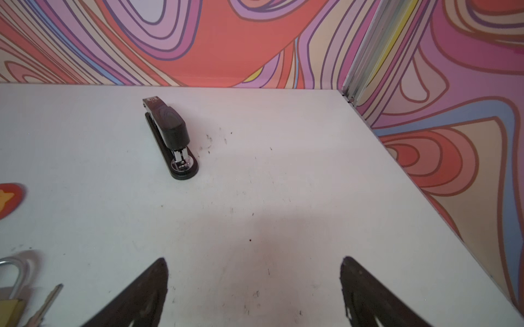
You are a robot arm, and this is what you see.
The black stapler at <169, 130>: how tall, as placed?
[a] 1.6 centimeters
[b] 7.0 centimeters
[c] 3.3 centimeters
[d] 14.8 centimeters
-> [b]
